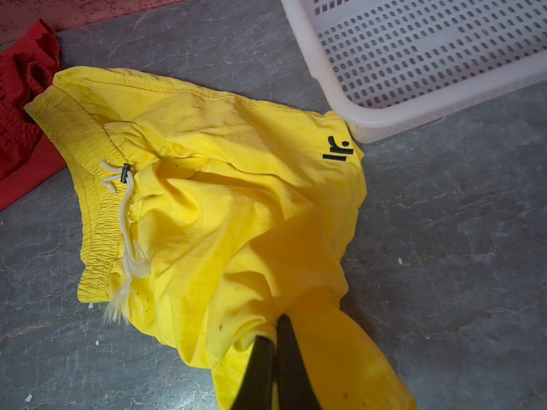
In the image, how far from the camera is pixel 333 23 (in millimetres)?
329

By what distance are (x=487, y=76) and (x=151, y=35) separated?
0.494 meters

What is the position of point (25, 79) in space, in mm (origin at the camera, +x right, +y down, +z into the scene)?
(-438, -209, 398)

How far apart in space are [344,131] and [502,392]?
0.256 metres

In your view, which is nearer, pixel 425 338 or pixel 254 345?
pixel 254 345

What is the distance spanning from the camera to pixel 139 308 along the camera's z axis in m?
0.237

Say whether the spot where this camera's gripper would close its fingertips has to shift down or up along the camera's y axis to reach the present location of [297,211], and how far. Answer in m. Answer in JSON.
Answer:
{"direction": "up", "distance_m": 0.043}

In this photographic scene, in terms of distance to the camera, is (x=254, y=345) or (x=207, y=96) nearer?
(x=254, y=345)

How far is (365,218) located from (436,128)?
0.418 feet

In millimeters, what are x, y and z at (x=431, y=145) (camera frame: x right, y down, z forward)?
(176, -62, 258)

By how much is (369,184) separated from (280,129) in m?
0.119

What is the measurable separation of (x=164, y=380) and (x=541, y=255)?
0.387m

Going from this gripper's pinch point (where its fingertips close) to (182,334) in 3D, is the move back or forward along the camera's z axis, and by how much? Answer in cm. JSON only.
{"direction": "forward", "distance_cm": 10.5}

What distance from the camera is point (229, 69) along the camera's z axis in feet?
1.151

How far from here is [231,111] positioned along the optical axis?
280 mm

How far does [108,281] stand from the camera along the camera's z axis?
0.271 meters

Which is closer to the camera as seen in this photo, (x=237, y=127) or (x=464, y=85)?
(x=464, y=85)

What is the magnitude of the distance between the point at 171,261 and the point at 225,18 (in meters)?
0.382

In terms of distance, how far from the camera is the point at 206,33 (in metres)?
0.383

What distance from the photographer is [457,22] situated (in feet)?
0.947

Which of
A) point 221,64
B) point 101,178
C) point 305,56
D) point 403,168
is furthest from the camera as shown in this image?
point 221,64

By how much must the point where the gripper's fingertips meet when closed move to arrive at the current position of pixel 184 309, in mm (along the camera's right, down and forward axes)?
(-76, 36, 107)

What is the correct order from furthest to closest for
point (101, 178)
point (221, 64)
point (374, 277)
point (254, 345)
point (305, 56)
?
1. point (221, 64)
2. point (101, 178)
3. point (374, 277)
4. point (305, 56)
5. point (254, 345)

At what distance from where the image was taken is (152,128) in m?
0.296

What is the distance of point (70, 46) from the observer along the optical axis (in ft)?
1.502

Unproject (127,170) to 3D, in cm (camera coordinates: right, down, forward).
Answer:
(-18.6, -4.2, 29.3)

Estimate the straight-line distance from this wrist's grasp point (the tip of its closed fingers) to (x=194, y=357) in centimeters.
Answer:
14.7
